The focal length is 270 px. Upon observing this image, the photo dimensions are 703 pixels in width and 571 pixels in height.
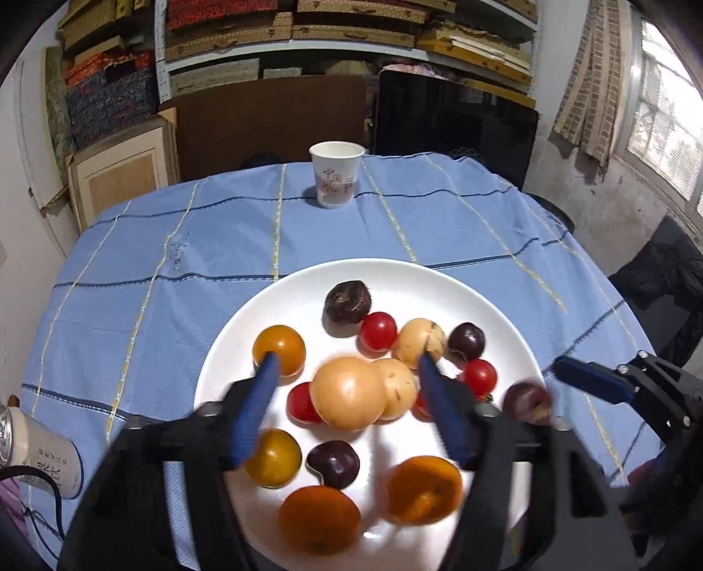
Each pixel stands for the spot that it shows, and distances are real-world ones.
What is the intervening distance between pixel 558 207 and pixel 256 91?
66.41 inches

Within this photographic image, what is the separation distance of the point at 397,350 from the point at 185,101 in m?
1.24

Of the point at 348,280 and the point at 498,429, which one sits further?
the point at 348,280

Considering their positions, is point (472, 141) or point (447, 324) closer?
point (447, 324)

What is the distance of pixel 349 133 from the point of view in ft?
3.48

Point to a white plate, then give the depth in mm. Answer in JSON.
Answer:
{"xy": [439, 281], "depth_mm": 237}

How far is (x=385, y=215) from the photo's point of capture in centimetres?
36.9

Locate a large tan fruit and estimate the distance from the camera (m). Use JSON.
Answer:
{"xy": [346, 393], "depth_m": 0.137}

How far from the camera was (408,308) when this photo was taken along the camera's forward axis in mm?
241

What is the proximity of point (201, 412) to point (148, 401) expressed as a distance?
0.17m

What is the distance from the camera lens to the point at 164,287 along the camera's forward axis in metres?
0.25

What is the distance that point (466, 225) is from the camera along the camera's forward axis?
1.206 ft

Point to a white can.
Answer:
(34,452)

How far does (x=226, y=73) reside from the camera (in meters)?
0.77

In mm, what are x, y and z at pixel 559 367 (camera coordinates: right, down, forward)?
(124, 46, 117)

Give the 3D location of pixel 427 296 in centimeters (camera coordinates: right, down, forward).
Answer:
(7.3, 0.6, 24.0)

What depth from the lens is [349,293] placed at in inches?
8.48

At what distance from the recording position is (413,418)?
178mm

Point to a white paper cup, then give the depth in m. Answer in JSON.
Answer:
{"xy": [335, 174], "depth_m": 0.329}

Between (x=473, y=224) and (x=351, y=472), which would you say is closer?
(x=351, y=472)

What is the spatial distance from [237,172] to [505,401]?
51.6 centimetres
